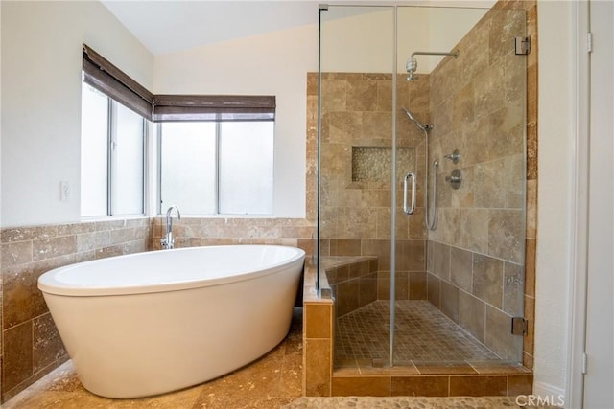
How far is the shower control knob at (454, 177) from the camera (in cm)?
204.5
